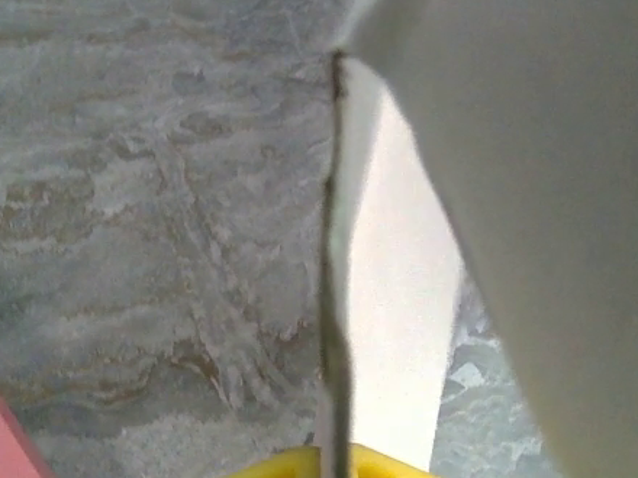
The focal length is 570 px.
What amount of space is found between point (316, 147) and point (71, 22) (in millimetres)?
200

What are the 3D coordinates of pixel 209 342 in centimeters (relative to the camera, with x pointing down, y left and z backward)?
(6.3, 6.7, -34.4)

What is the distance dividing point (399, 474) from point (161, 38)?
1.389 ft

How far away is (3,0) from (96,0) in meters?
0.06

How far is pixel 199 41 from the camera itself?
1.494 ft

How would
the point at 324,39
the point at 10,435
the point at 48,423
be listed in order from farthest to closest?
the point at 324,39 > the point at 48,423 > the point at 10,435

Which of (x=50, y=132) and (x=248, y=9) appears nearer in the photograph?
(x=50, y=132)

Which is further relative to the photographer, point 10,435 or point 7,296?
point 7,296

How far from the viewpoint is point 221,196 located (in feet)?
1.31

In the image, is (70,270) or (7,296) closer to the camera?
(7,296)

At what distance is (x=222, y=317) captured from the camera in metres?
0.36

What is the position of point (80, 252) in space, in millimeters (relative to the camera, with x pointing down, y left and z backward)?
(8, 138, -327)

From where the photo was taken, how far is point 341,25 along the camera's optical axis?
22.29 inches

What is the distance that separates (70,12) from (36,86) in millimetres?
74

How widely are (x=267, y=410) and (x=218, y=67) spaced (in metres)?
0.27

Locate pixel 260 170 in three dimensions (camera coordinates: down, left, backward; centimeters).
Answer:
(-5.1, 4.4, -42.8)

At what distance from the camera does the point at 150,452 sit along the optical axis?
0.30 meters

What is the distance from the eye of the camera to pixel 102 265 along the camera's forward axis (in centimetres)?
33.1

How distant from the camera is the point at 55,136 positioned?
35.3 centimetres

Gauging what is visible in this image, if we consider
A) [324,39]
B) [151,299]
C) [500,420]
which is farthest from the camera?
[324,39]

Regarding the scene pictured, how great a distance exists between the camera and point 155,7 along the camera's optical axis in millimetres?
447

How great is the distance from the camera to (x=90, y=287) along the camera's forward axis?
32.2 cm

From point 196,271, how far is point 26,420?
129 mm
